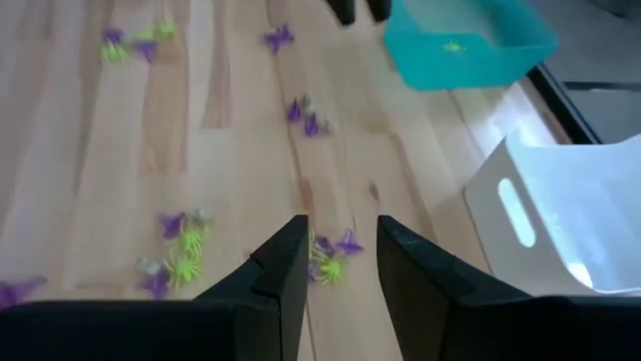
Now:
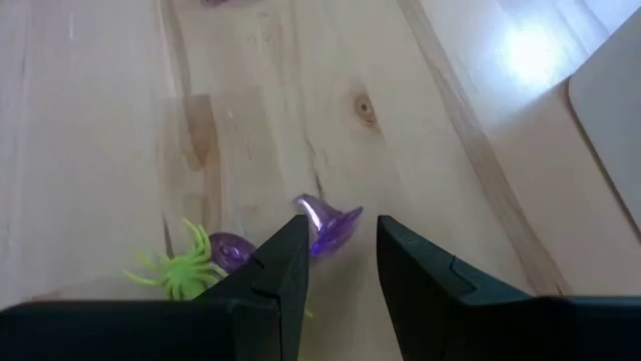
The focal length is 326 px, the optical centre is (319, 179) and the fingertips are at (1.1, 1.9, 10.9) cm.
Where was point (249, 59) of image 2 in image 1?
[325, 164]
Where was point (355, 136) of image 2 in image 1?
[369, 203]
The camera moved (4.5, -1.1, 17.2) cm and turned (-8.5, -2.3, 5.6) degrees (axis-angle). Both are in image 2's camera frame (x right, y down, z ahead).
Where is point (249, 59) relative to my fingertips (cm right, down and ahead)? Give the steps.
In image 1: (325, 164)
Lens distortion: small
Corrected for the turn = (325, 164) rotated by (8.5, 2.3, -5.6) degrees = (334, 114)
Shift in x = 334 - 249 = 85 px
Pixels from centre = 334 - 319 = 15 px
Depth = (focal length × move right - pixels from centre × move ahead) / shift = (326 × 4.5 - 15 × 17.2) / 85 = (1467 - 258) / 85 = 1209 / 85 = 14.2 cm
Right of the camera = (x - centre x) × depth / focal length = (249 - 319) × 14.2 / 326 = -3.0 cm
Down from the camera = (y - centre y) × depth / focal length = (59 - 179) × 14.2 / 326 = -5.2 cm
From the fingertips = (right, down, depth) - fingertips = (-3.0, -5.2, 14.2) - (1.1, 1.9, 10.9) = (-4.1, -7.1, 3.3) cm
Between the fingers? no
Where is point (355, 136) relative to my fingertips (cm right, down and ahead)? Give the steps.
In image 1: (369, 203)
Lens distortion: small, but there's too little parallax to triangulate reliably
Estimated depth ≈ 13.1 cm
Right of the camera = (x - centre x) × depth / focal length = (355 - 319) × 13.1 / 326 = 1.4 cm
Down from the camera = (y - centre y) × depth / focal length = (136 - 179) × 13.1 / 326 = -1.7 cm
From the fingertips = (right, down, depth) - fingertips = (1.4, -1.7, 13.1) - (1.1, 1.9, 10.9) = (0.3, -3.6, 2.2) cm
Between the fingers? no
